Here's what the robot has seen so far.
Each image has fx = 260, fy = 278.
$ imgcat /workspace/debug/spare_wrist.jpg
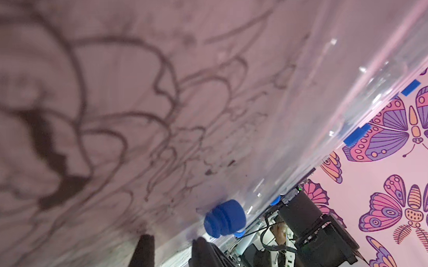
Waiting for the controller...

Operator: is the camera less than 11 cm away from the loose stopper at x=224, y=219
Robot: no
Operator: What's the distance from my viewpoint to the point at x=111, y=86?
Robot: roughly 3.2 cm
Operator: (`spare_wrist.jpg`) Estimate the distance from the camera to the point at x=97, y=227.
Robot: roughly 6.2 cm
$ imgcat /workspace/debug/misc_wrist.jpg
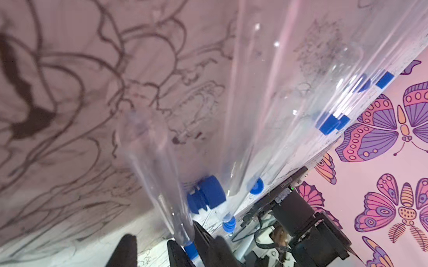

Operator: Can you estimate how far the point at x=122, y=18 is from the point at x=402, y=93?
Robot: roughly 74.6 cm
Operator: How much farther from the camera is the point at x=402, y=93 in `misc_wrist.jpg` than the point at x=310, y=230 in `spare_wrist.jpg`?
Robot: 14.7 cm
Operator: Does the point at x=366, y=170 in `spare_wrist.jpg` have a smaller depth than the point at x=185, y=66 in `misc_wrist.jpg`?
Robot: no
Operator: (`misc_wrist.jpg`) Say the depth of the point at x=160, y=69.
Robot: roughly 6.5 cm
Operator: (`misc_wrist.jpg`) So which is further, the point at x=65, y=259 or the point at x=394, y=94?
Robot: the point at x=394, y=94
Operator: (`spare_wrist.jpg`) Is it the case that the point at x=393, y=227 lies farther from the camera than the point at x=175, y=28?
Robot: yes
